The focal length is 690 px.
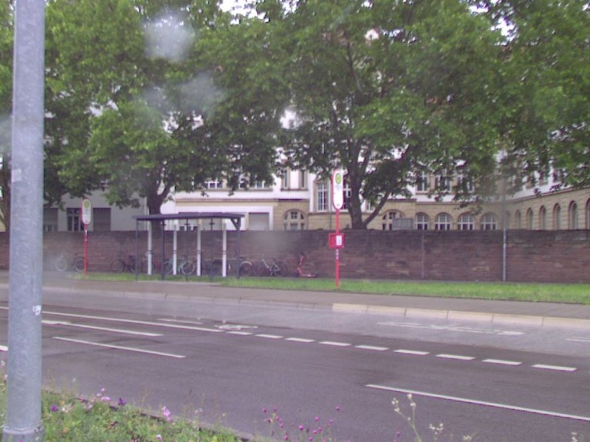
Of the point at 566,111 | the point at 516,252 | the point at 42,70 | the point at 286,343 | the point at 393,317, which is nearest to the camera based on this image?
the point at 42,70

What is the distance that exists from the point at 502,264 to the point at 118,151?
1769 cm

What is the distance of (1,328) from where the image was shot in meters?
12.7

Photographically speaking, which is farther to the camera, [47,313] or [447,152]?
[447,152]

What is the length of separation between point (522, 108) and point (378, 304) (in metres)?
13.8

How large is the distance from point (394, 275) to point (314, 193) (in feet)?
102

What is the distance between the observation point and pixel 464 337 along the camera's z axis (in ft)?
42.8

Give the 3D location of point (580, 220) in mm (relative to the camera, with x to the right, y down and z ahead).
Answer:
(20569, -31, 52368)

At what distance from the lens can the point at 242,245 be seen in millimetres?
34050

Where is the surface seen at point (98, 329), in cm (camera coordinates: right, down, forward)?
(-385, 207, 1309)

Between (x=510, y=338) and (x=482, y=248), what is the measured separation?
784 inches

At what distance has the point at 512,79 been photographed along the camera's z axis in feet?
93.4

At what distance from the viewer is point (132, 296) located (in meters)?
21.7

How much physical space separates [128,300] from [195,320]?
643cm

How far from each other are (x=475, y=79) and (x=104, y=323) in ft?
56.7

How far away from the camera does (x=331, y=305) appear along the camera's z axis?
693 inches

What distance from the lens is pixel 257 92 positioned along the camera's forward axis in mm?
26843

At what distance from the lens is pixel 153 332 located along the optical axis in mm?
12791

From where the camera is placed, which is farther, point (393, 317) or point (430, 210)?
point (430, 210)

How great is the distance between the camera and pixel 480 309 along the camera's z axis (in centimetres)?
1596

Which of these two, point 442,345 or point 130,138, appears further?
point 130,138

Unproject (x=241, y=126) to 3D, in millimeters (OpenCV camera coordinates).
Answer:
(-2614, -4414, 32975)

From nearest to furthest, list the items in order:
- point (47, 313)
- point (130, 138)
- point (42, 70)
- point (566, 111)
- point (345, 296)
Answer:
point (42, 70) < point (47, 313) < point (345, 296) < point (566, 111) < point (130, 138)
